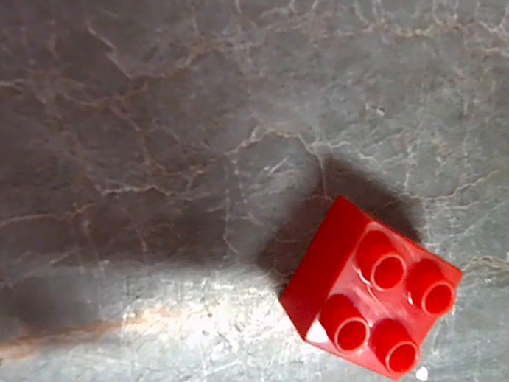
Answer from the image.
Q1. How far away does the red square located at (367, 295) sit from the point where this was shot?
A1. 0.118 m

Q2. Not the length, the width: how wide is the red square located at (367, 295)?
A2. 0.035 m

